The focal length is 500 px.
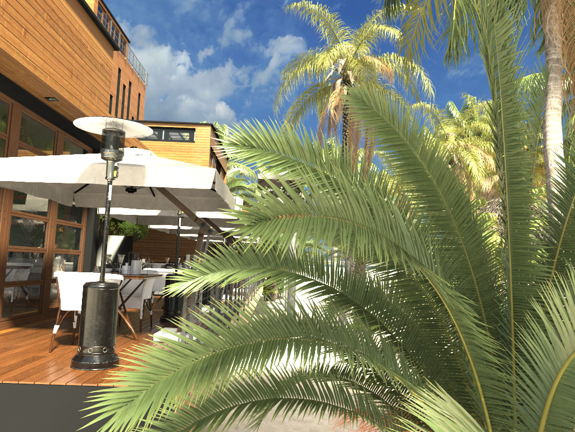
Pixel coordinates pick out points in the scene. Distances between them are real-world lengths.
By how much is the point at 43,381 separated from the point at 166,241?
18.5 m

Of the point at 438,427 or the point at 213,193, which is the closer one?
the point at 438,427

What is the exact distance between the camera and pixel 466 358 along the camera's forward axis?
3408mm

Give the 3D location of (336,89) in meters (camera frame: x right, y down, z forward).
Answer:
(1.92, -4.57, 19.51)

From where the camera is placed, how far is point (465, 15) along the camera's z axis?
1038 centimetres

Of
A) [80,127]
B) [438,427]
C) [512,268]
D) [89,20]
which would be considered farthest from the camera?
[89,20]

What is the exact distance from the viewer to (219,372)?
246cm

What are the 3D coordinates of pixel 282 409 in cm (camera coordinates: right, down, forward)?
(-9, 390, 958)

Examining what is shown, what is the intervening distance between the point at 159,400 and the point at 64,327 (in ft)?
15.9

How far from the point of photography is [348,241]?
7.22 feet

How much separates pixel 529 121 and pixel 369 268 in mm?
1757

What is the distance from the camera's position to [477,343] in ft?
9.29

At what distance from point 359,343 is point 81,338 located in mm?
2564

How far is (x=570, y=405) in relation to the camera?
2569mm

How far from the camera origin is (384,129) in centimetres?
425

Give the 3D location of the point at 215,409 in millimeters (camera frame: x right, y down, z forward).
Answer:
(-454, 1288, 3160)

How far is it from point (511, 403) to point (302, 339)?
1.36 m

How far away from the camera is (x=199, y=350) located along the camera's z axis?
2.57 metres

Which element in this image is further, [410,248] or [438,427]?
[410,248]

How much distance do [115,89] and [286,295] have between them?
1843cm

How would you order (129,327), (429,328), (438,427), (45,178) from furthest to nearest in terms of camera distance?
(129,327), (45,178), (429,328), (438,427)

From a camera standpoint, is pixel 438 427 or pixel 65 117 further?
pixel 65 117

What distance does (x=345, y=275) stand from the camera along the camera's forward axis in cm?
384
